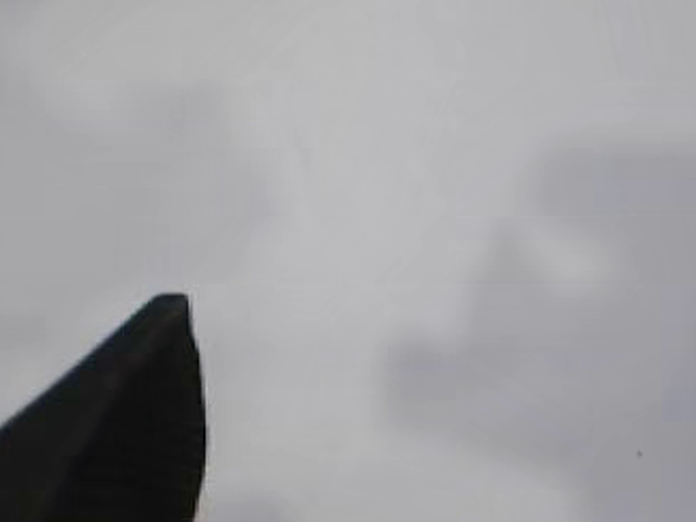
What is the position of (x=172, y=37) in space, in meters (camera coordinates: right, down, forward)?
(-0.071, -0.091, 0.430)

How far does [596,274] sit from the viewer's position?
38.4cm

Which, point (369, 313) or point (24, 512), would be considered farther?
point (369, 313)

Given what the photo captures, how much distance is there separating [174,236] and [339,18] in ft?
0.390

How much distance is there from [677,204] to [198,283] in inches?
7.20

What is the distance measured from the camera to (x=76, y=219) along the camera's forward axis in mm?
391

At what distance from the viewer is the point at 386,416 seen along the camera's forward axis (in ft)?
1.182

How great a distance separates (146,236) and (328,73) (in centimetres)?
9.8

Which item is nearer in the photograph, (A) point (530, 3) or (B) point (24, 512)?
(B) point (24, 512)

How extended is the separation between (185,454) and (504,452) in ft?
0.836

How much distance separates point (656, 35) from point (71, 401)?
1.278 feet

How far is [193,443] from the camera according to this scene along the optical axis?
116 millimetres

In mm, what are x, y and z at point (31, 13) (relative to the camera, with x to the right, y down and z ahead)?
(-127, -100, 433)

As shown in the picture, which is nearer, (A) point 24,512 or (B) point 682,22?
(A) point 24,512

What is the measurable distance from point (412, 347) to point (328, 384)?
0.031m

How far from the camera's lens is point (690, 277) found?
384 mm

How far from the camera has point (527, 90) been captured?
42.1 cm

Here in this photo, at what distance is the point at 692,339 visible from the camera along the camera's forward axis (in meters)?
0.373

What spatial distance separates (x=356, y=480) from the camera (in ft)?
1.151

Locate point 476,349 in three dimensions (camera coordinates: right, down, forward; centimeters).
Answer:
(4.5, 3.1, 37.1)

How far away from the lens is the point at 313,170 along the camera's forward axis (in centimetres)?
40.2
